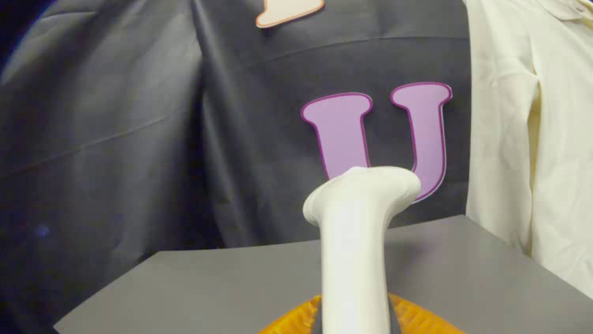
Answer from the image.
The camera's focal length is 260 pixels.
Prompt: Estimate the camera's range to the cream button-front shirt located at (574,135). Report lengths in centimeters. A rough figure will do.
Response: roughly 13cm

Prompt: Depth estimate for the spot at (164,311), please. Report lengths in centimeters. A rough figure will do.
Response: roughly 20cm

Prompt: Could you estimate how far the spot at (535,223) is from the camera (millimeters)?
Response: roughly 152mm

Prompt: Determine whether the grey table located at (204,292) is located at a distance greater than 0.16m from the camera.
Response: yep

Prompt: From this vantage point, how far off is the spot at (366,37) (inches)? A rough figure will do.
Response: roughly 19in

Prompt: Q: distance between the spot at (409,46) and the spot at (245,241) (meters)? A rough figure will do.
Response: roughly 0.59m

